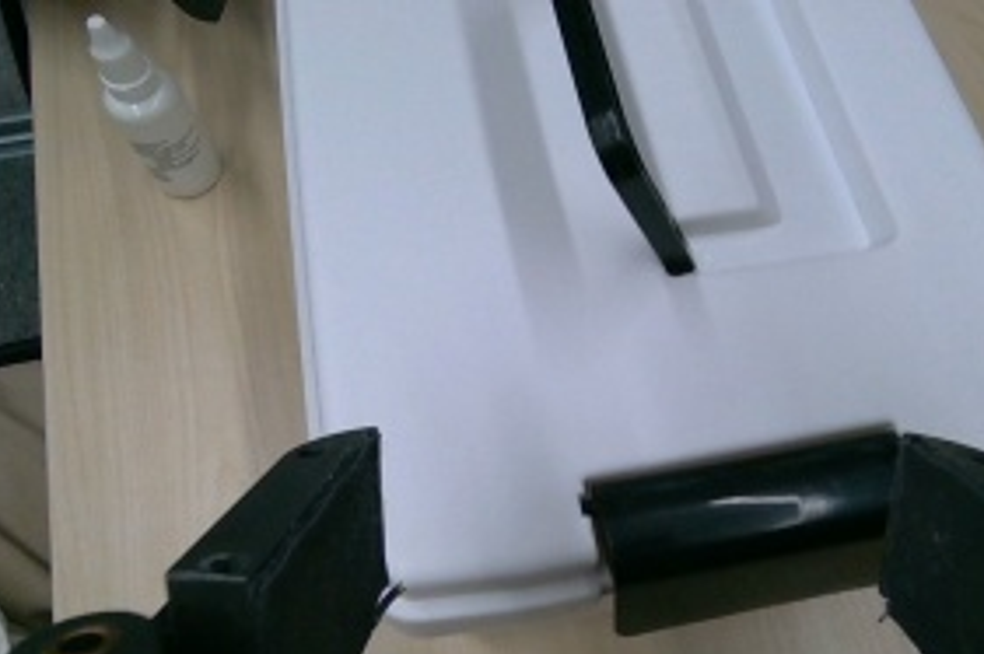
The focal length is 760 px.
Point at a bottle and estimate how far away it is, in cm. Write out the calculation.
Position in the image: (152, 113)
Endpoints: (116, 125), (177, 83)
Size in pixels = sqrt((177 - 116)^2 + (125 - 83)^2) = 74 px
Physical size ≈ 3.0 cm
Depth = focal length * physical size / size in pixels = 760 * 3.0 / 74 = 30.8 cm
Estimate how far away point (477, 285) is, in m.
0.171
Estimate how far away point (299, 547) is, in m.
0.073
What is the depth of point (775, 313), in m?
0.171
